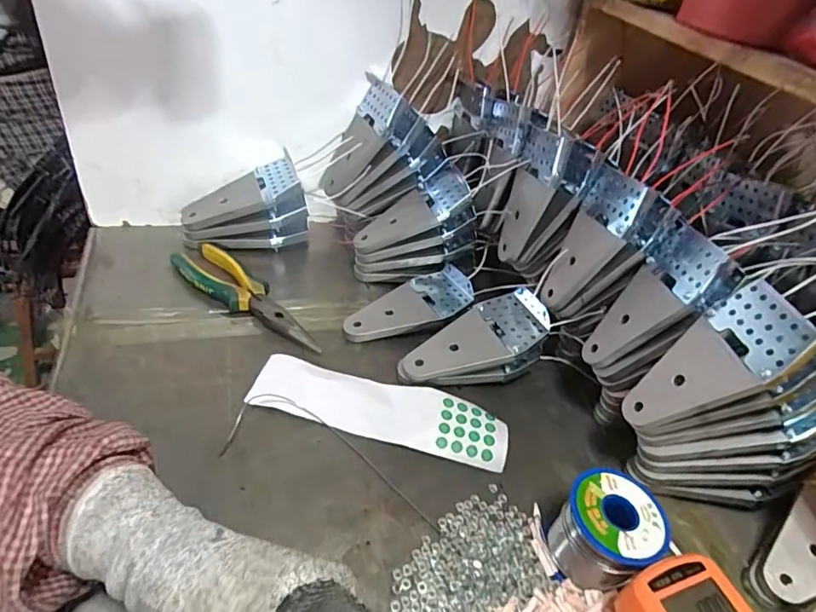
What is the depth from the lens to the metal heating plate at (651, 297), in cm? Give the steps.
Opposite edges: (595, 369), (718, 246)
Physical size across the view ≈ 14.6 cm
Apparent size = sqrt((718 - 595)^2 + (369 - 246)^2) = 174 px
Focal length ≈ 490 px
Depth = focal length * physical size / apparent size = 490 * 14.6 / 174 = 41.1 cm
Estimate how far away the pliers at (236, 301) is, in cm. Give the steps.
Opposite edges: (172, 253), (321, 352)
Physical size across the view ≈ 18.0 cm
Apparent size = sqrt((321 - 172)^2 + (352 - 253)^2) = 179 px
Depth = focal length * physical size / apparent size = 490 * 18.0 / 179 = 49.3 cm
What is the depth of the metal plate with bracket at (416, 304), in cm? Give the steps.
Opposite edges: (343, 333), (471, 284)
Physical size across the view ≈ 14.5 cm
Apparent size = sqrt((471 - 343)^2 + (333 - 284)^2) = 137 px
Depth = focal length * physical size / apparent size = 490 * 14.5 / 137 = 51.9 cm
